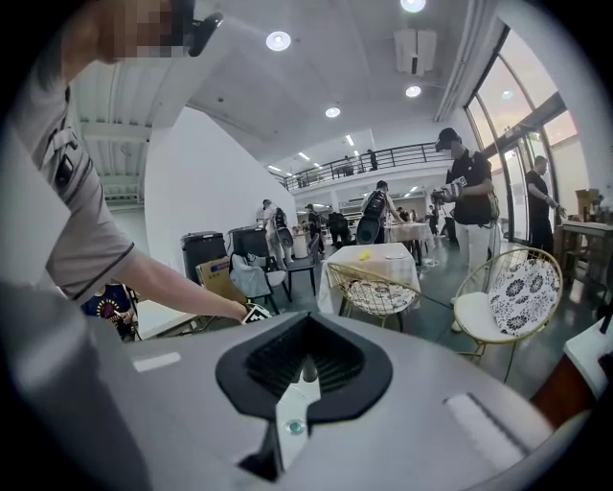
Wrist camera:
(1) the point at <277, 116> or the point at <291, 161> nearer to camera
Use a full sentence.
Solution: The nearer to the camera, of the point at <277, 116> and the point at <291, 161>, is the point at <277, 116>.
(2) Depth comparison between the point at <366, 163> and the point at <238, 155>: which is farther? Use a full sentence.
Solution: When the point at <366, 163> and the point at <238, 155> are compared by camera distance, the farther is the point at <366, 163>.
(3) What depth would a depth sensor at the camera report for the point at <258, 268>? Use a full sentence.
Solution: The photo places the point at <258, 268> at a depth of 4.1 feet.
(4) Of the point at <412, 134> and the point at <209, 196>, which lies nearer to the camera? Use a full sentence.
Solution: Weighing the point at <412, 134> against the point at <209, 196> for camera distance, the nearer is the point at <209, 196>.
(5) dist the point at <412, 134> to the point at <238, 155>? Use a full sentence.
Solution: A straight line from the point at <412, 134> to the point at <238, 155> would be 19.9 feet long.
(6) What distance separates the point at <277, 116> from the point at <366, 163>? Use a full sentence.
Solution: The 3D distance between the point at <277, 116> and the point at <366, 163> comes to 13.2 feet.
